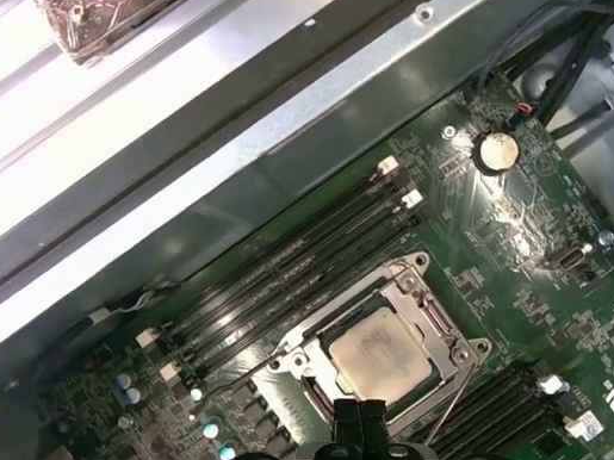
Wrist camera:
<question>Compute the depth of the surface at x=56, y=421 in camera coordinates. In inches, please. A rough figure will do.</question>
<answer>10</answer>
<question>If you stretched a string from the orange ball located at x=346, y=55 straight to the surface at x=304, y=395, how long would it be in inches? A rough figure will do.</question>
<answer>No orange ball in view.</answer>
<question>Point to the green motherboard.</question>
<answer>x=572, y=306</answer>
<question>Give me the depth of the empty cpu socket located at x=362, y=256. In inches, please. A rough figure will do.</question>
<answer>Can't see any empty cpu socket.</answer>
